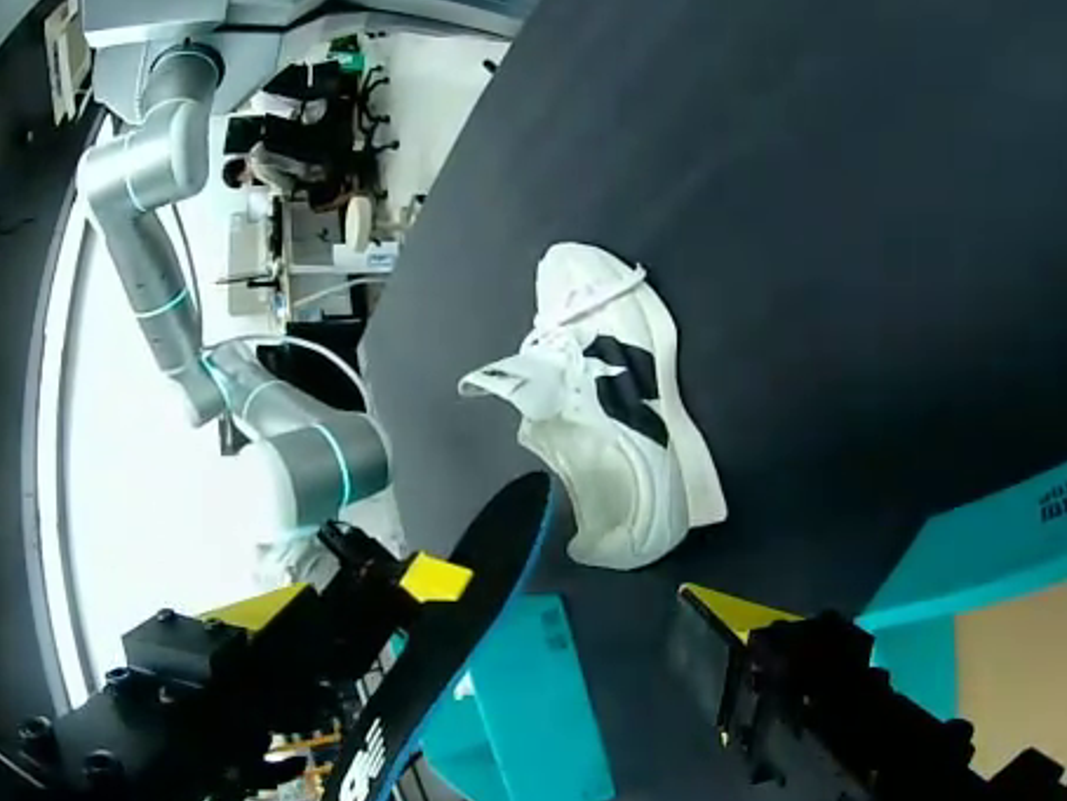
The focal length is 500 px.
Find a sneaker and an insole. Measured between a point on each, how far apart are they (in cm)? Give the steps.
Sneaker: at (609, 421), depth ≈ 34.4 cm
Insole: at (381, 734), depth ≈ 20.6 cm
Offset in the image plane ≈ 20.7 cm
Depth offset = 34.4 - 20.6 = 13.8 cm
Distance = sqrt(offset in the image plane^2 + depth offset^2) = sqrt(20.7^2 + 13.8^2) = 24.9 cm
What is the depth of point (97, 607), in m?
2.29
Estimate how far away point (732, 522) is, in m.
0.35
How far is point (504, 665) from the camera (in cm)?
49.7
